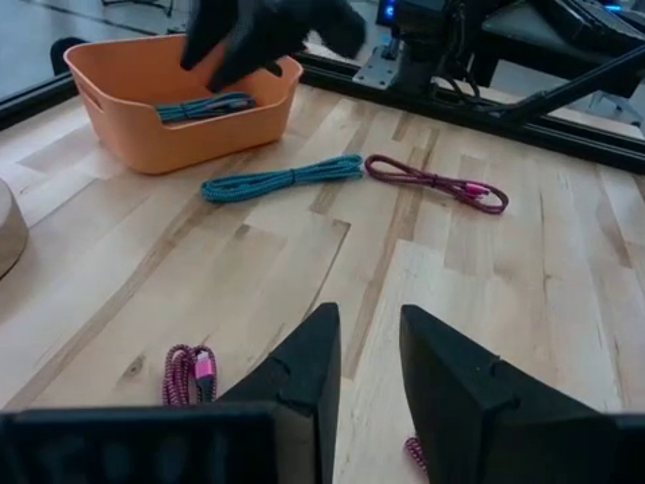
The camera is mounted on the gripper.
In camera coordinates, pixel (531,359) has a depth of 0.305m.
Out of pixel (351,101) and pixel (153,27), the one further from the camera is pixel (153,27).
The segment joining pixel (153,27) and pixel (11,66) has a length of 1.125m.
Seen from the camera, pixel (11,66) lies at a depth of 2.525m.
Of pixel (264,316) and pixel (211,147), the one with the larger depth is pixel (211,147).
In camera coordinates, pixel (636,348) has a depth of 0.326m.
